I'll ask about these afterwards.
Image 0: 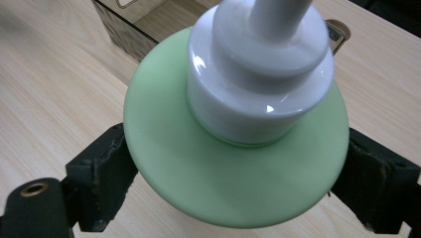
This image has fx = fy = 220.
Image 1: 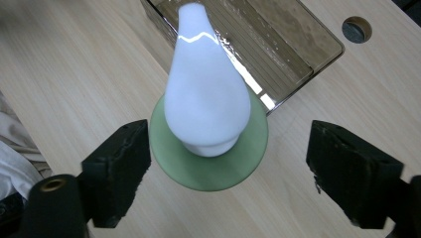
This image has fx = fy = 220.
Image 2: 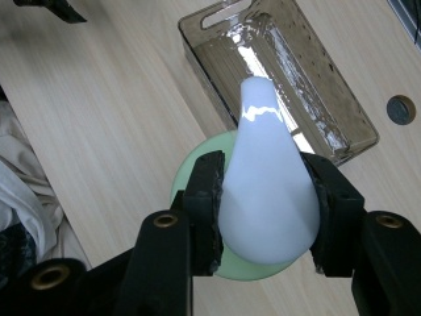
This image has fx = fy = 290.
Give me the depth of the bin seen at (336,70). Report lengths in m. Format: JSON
{"result_m": 0.359}
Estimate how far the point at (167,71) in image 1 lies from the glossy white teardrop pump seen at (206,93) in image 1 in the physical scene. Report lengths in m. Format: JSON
{"result_m": 0.265}
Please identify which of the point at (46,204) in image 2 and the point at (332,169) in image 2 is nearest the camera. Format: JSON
{"result": "point at (332,169) in image 2"}
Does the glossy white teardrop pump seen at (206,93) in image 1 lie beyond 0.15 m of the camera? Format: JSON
{"result": false}
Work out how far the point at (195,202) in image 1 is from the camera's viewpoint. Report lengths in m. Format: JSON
{"result_m": 0.305}
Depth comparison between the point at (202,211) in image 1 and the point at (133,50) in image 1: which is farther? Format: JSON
{"result": "point at (133,50) in image 1"}
